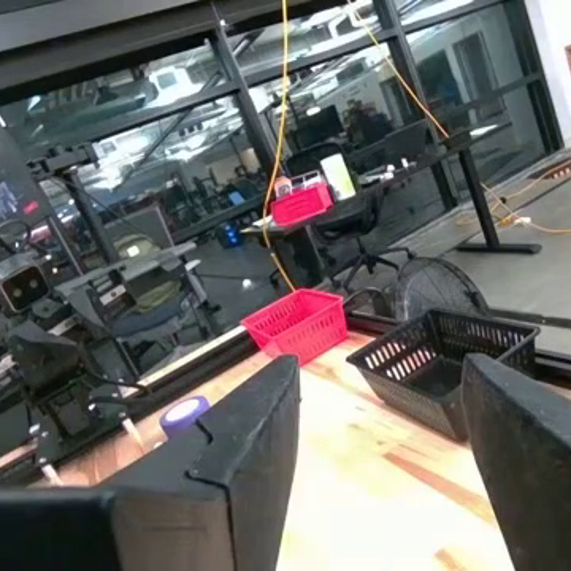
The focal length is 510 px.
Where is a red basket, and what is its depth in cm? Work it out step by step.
Pixel: (306, 203)
Endpoints: (272, 215), (330, 195)
Span in the image = √((330 − 272)² + (215 − 195)²) = 61 px
True span ≈ 31.3 cm
Depth = focal length × true span ÷ span in the image = 510 × 31.3 ÷ 61 = 261.7 cm
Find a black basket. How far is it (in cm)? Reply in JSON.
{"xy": [410, 364], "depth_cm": 52.8}
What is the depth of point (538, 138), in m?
5.532
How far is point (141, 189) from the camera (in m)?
3.831
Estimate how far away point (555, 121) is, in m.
5.557
